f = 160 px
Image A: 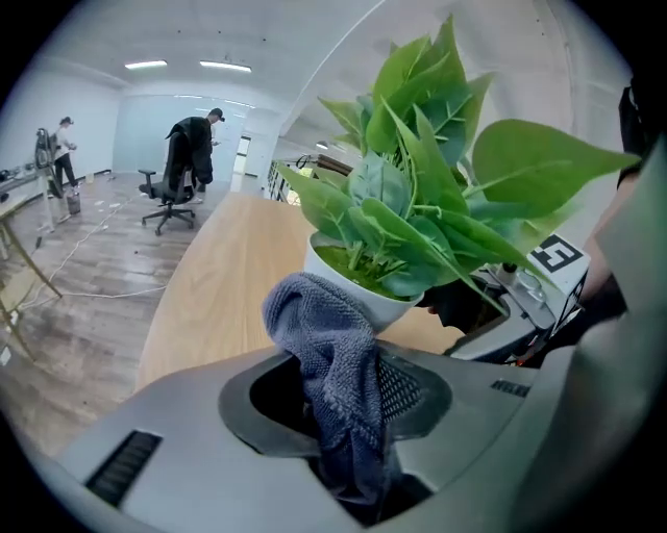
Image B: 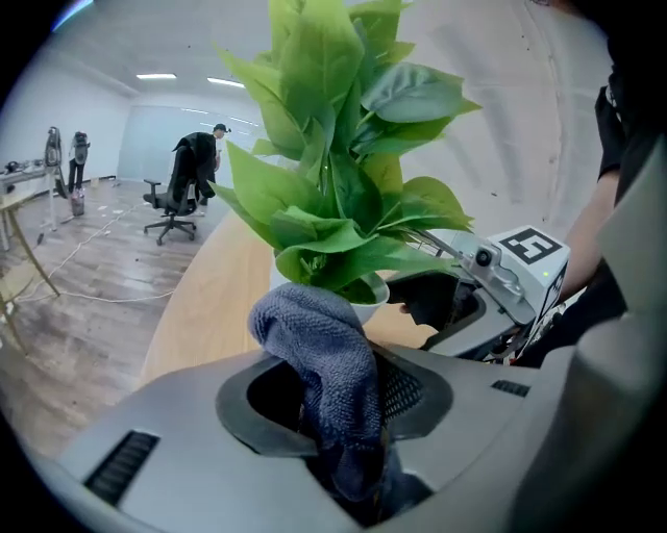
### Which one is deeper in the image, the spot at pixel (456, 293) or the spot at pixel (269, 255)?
spot at pixel (269, 255)

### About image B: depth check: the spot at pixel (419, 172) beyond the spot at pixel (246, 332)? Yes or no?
Yes

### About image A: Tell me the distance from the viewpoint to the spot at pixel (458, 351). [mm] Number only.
103

